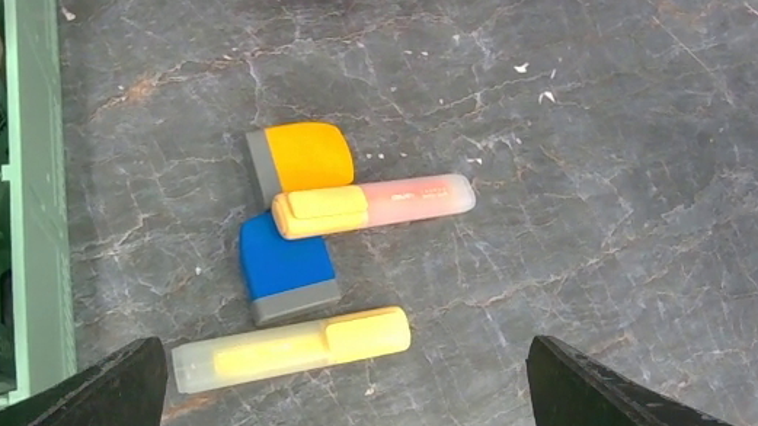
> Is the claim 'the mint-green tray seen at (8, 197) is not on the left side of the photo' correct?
No
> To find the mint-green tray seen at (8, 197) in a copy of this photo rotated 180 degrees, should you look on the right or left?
Right
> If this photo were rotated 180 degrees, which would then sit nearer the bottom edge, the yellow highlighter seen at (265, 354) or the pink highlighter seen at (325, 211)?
The pink highlighter
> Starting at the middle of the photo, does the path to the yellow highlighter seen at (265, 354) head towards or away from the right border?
Away from
